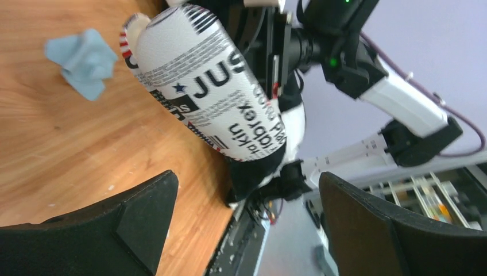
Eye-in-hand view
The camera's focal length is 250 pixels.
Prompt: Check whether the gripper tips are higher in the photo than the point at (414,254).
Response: Yes.

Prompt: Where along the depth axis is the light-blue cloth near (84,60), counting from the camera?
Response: Maybe 33 cm.

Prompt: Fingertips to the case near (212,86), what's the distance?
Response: Estimated at 6 cm.

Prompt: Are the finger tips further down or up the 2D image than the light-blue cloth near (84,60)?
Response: The finger tips are further down in the 2D image.

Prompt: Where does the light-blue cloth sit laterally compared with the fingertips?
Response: Should be 23 cm left.

